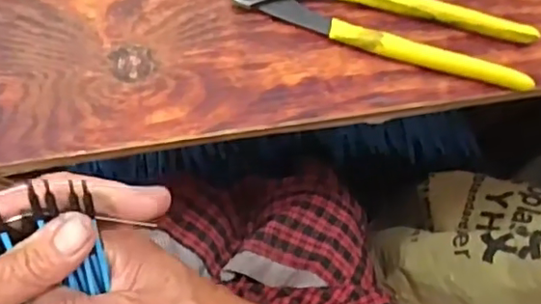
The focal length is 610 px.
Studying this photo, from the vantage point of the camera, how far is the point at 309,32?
0.416 m

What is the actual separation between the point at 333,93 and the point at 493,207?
0.536m

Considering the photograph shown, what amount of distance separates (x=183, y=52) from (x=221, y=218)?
0.847 ft

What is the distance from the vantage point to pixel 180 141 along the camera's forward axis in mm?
387

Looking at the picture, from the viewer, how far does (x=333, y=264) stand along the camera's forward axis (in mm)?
579

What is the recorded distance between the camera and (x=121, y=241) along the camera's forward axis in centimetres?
30.6

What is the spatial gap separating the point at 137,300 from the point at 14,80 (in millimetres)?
186

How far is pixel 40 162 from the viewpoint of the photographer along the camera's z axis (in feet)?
1.238

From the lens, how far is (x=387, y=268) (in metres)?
0.852

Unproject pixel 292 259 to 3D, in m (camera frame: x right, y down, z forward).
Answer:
(0.020, 0.100, 0.585)

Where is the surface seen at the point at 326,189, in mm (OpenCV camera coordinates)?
(57, 38, 633)

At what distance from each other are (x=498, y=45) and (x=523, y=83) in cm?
3.5

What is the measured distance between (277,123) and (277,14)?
80 mm

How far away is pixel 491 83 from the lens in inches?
15.97

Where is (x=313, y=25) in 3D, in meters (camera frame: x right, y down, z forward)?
(0.029, -0.086, 0.417)

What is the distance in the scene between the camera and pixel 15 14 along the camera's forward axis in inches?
16.27

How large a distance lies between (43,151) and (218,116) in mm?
110

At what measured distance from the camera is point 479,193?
2.864 feet
